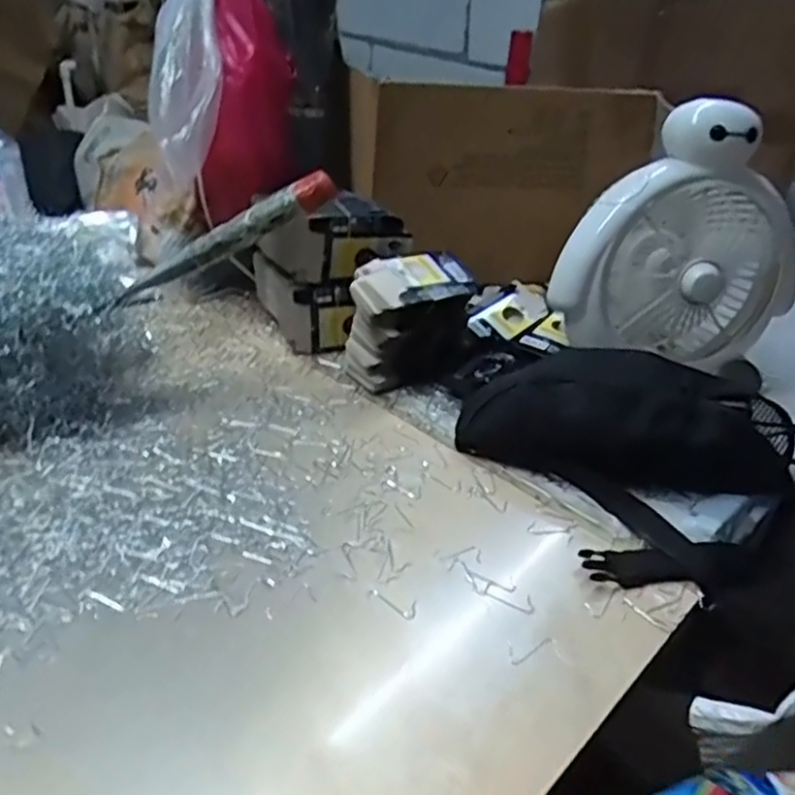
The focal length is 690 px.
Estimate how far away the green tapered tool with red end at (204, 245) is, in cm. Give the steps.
Opposite edges: (97, 311), (332, 183)
Actual size ≈ 22.4 cm
Size in the image = √((332 - 97)² + (311 - 183)²) = 268 px
Depth = focal length · actual size / size in the image = 690 · 22.4 / 268 = 57.7 cm
